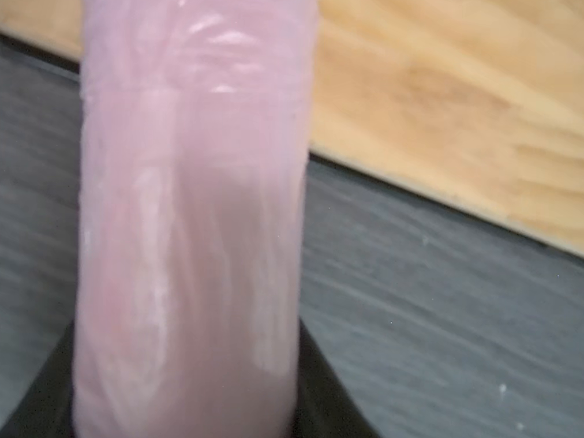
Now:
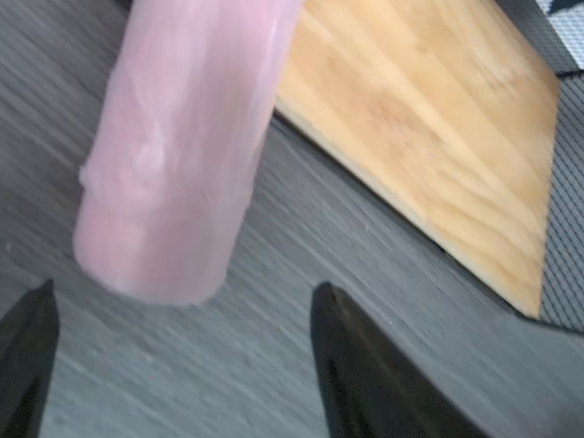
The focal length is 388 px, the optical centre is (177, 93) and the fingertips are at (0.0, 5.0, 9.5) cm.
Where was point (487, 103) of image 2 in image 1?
[568, 30]
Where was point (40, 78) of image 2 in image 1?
out of view
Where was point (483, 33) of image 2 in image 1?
out of view
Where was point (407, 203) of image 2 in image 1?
[475, 202]
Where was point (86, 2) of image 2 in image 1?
[2, 81]
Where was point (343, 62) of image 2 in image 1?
[343, 48]
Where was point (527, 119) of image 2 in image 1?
out of view
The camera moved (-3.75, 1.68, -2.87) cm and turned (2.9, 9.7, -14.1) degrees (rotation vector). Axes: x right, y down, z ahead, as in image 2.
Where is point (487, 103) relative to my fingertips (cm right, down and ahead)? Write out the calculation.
Same point in image 1: (568, 30)
Lens distortion: small, but non-square pixels can throw off triangulation
Depth ≈ 21.6 cm
Right of the camera = (x - centre x) · depth / focal length = (487 - 177) · 21.6 / 388 = 17.3 cm
Down from the camera = (y - centre y) · depth / focal length = (103 - 93) · 21.6 / 388 = 0.6 cm
From the fingertips = (right, down, depth) - fingertips = (17.3, 0.6, 21.6) - (0.0, 5.0, 9.5) = (17.3, -4.4, 12.1) cm
Is that point where the fingertips would close? no
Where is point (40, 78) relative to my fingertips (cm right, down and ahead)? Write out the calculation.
Same point in image 1: out of view, so can't triangulate
Depth ≈ 12.2 cm
Right of the camera = (x - centre x) · depth / focal length = (40 - 177) · 12.2 / 388 = -4.3 cm
Down from the camera = (y - centre y) · depth / focal length = (78 - 93) · 12.2 / 388 = -0.5 cm
From the fingertips = (right, down, depth) - fingertips = (-4.3, -0.5, 12.2) - (0.0, 5.0, 9.5) = (-4.3, -5.5, 2.7) cm
Is that point where the fingertips would close? no
